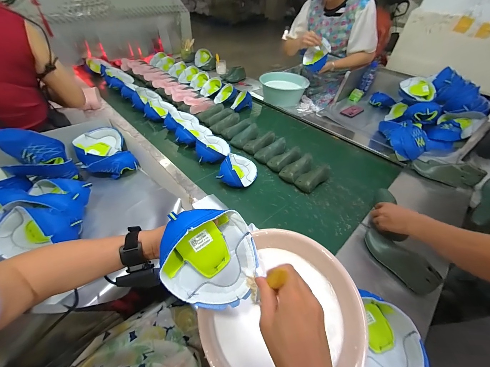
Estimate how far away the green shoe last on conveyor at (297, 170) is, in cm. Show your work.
Opposite edges: (282, 179), (311, 155)
Physical size ≈ 16.1 cm
Size in the image = sqrt((311 - 282)^2 + (179 - 155)^2) = 38 px
Focal length ≈ 210 px
Distance from the camera = focal length * physical size / size in the image = 210 * 16.1 / 38 = 89.0 cm
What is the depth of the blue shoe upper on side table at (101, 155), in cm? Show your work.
Opposite edges: (93, 130), (117, 178)
Physical size ≈ 20.6 cm
Size in the image = sqrt((117 - 93)^2 + (178 - 130)^2) = 54 px
Distance from the camera = focal length * physical size / size in the image = 210 * 20.6 / 54 = 80.1 cm
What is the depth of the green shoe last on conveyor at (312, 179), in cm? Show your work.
Opposite edges: (299, 189), (328, 165)
Physical size ≈ 15.5 cm
Size in the image = sqrt((328 - 299)^2 + (189 - 165)^2) = 38 px
Distance from the camera = focal length * physical size / size in the image = 210 * 15.5 / 38 = 85.7 cm
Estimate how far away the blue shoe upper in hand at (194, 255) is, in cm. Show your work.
Opposite edges: (211, 209), (211, 309)
Physical size ≈ 17.6 cm
Size in the image = 309 - 209 = 100 px
Distance from the camera = focal length * physical size / size in the image = 210 * 17.6 / 100 = 37.0 cm
